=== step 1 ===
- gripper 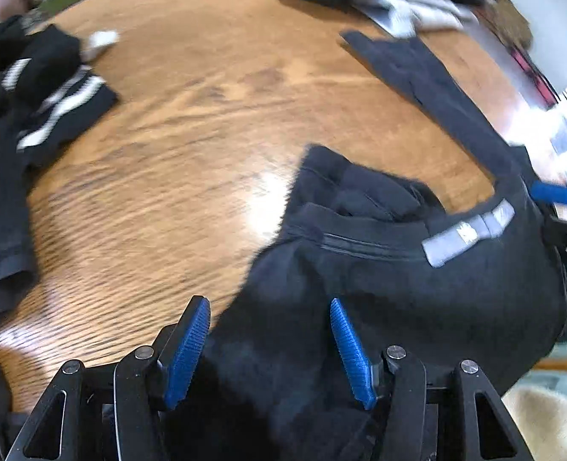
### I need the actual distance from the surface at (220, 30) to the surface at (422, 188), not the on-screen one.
approx 24.0 centimeters

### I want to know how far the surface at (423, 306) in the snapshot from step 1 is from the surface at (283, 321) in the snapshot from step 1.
Estimated: 7.9 centimeters.

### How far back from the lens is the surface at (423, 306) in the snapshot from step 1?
Looks like 12.9 centimeters.

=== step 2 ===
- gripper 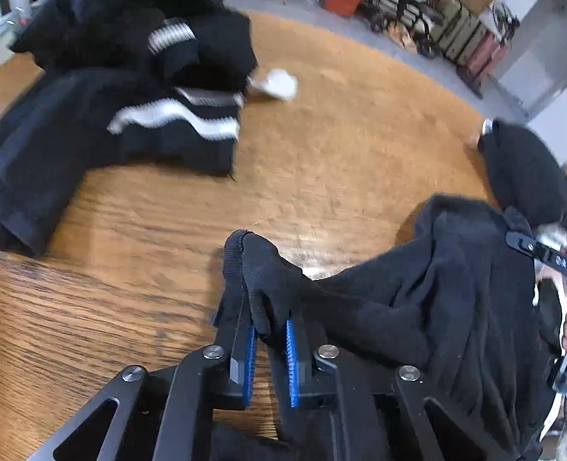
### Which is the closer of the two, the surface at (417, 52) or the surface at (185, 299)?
Going with the surface at (185, 299).

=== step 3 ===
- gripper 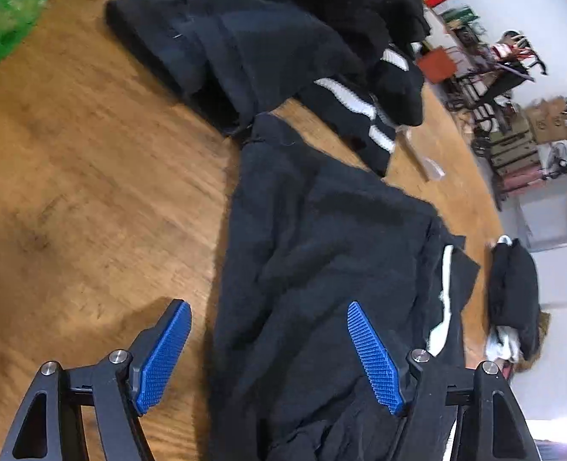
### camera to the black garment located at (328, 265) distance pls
The black garment located at (328, 265) sits about 17.6 centimeters away.

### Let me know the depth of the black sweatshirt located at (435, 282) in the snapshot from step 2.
It's about 18.4 centimeters away.

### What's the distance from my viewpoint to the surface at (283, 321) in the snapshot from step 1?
Around 12.4 centimeters.

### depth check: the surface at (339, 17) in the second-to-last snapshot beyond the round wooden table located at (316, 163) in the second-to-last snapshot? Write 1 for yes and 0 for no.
1

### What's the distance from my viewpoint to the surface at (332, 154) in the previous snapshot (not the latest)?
I'd say 23.2 centimeters.

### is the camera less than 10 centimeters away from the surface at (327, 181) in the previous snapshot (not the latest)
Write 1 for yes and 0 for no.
0

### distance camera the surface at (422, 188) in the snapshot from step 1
Roughly 15.8 centimeters.

